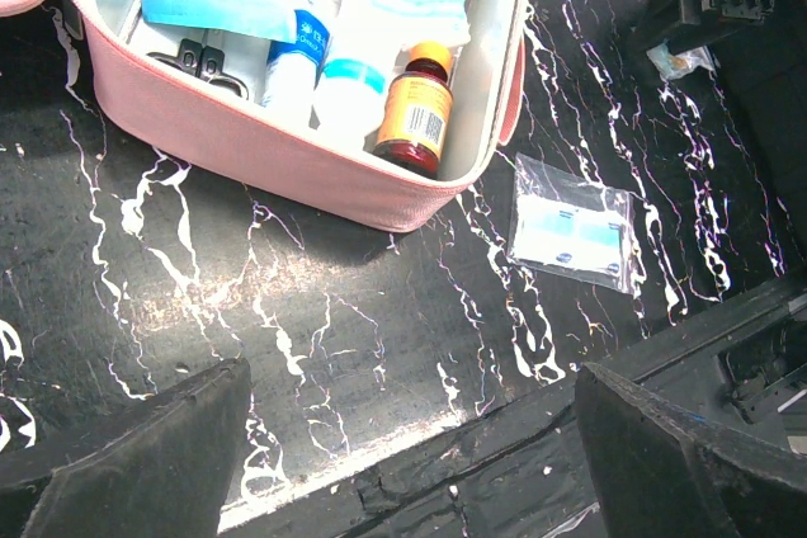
Input: Which half of the frame is the better place to drop a tool that must not touch the kit at 173,99, left or right?
Output: right
Input: Were the kit at 173,99 and the lid at 430,51 swapped, would the camera then see the kit at 173,99 to the left or right of the lid at 430,51?
Output: right
